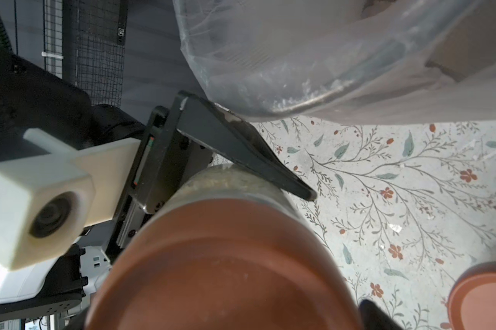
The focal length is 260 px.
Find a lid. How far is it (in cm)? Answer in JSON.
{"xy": [225, 316], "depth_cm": 6.7}
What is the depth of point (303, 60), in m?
0.118
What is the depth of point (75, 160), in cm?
11.5
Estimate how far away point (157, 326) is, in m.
0.068
